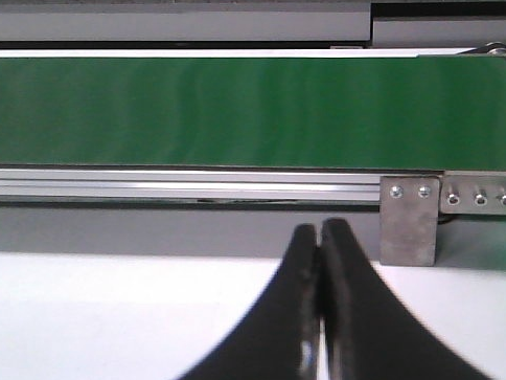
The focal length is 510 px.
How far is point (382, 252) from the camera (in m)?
0.319
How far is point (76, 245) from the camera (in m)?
0.347
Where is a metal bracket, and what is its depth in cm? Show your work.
Pixel: (409, 198)
Opposite edges: (381, 220), (437, 220)
Size in the image = 437 - 381 = 56 px
Actual size ≈ 3.3 cm
Distance from the camera = focal length * actual size / size in the image = 510 * 3.3 / 56 = 30.1 cm
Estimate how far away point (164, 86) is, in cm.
38.6
